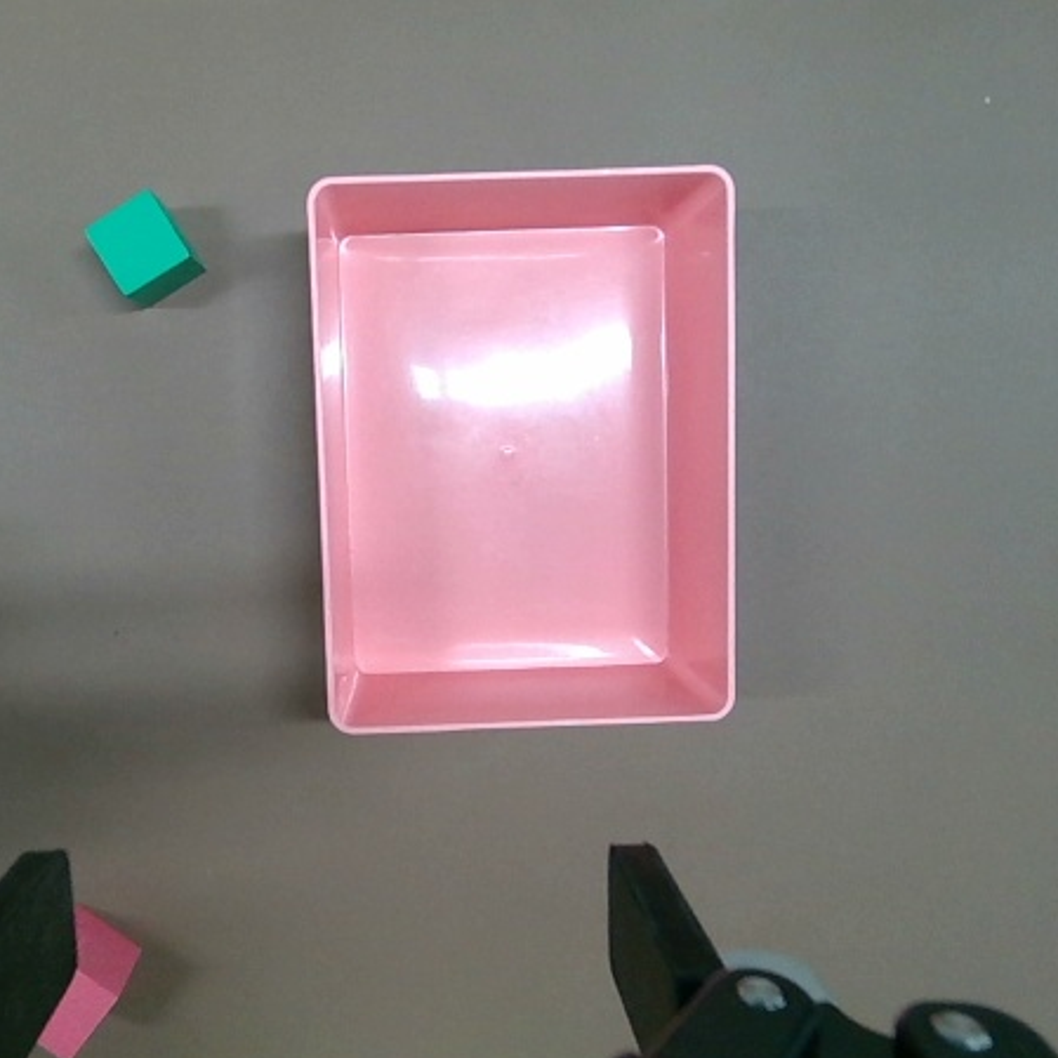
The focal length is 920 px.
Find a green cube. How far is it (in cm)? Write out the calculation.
Pixel: (147, 255)
Endpoints: (109, 273), (177, 227)
Apparent span = √((177 − 109)² + (273 − 227)²) = 82 px
Actual span ≈ 5.2 cm
Distance from the camera = focal length × actual span ÷ apparent span = 920 × 5.2 ÷ 82 = 58.3 cm
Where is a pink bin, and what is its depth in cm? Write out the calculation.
Pixel: (524, 335)
Endpoints: (519, 172), (536, 723)
Apparent span = √((536 − 519)² + (723 − 172)²) = 551 px
Actual span ≈ 33.1 cm
Distance from the camera = focal length × actual span ÷ apparent span = 920 × 33.1 ÷ 551 = 55.3 cm
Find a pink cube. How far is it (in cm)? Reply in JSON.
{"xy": [104, 955], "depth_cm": 64.0}
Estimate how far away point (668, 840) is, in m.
0.650
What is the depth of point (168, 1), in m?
0.591
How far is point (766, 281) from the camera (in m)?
0.608
